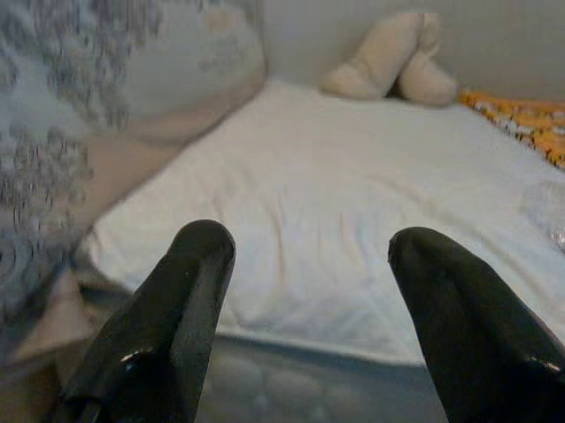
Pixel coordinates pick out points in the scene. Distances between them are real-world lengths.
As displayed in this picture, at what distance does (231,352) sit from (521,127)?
103.4cm

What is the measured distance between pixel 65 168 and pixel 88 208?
2.20 inches

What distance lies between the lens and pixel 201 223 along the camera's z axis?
10.4 centimetres

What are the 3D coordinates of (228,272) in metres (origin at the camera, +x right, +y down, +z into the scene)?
(-0.015, 0.017, 0.103)

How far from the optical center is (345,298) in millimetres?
399

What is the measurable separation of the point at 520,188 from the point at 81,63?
0.757 m

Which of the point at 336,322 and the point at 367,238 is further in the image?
the point at 367,238

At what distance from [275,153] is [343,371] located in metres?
0.448

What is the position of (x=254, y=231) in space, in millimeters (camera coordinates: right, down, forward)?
(-37, 27, 477)

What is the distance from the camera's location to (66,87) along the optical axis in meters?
0.443

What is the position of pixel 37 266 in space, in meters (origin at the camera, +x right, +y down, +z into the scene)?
(-0.267, 0.060, 0.393)

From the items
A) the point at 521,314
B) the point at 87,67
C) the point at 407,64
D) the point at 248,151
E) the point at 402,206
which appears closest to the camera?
the point at 521,314

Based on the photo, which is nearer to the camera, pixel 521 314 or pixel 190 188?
pixel 521 314

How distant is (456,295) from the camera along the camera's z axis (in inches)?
2.81

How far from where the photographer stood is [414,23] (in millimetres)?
1154

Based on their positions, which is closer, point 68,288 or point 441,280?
point 441,280

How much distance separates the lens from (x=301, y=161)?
70.0cm

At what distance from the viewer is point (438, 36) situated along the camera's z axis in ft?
3.874

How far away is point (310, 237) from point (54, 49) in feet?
1.270

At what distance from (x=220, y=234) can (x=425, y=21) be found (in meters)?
1.310

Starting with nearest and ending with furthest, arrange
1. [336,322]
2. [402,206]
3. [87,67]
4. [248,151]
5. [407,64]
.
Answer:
[336,322] < [87,67] < [402,206] < [248,151] < [407,64]

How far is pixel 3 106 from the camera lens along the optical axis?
368 mm

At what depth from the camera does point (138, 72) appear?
57.2 cm
